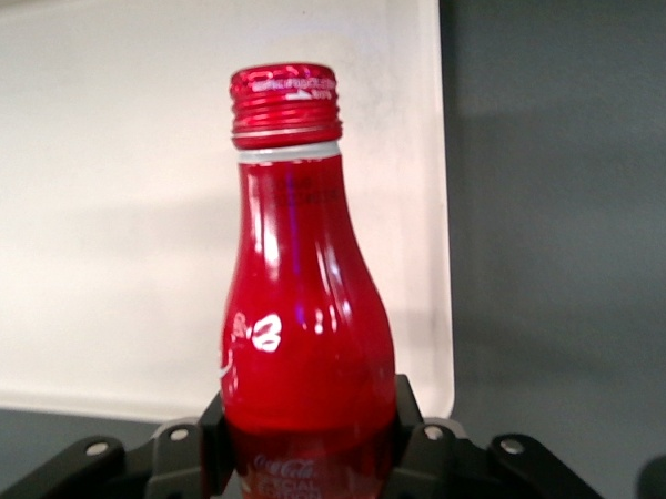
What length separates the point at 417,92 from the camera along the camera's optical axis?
0.206 m

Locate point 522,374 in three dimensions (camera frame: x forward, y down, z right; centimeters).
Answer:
(22.6, 6.7, 10.1)

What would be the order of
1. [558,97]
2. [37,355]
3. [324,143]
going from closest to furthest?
[324,143]
[558,97]
[37,355]

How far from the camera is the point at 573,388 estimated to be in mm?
221

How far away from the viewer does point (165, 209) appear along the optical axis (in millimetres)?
255

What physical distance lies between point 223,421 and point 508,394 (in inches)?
6.71

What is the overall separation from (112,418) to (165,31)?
26.1cm

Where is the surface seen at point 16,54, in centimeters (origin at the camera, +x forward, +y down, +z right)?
(25.6, -11.6, -18.9)

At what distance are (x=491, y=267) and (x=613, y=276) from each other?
0.187ft

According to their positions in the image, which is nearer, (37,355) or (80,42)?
(80,42)

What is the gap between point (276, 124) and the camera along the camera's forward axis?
0.102 meters

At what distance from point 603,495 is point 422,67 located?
24.8cm

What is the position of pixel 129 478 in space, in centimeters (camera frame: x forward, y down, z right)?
(9.8, 5.3, -4.7)

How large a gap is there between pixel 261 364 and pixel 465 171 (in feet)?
0.488

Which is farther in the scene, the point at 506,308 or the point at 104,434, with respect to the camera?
the point at 104,434

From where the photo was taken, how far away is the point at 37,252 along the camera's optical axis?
0.288 m

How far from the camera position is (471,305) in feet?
0.737

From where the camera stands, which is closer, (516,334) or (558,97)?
(558,97)

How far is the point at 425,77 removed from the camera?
203mm

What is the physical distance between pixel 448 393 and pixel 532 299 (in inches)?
2.73

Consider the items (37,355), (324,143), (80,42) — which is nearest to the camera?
(324,143)

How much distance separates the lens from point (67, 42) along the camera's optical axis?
0.805 feet

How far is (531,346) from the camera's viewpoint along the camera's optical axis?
0.727 ft
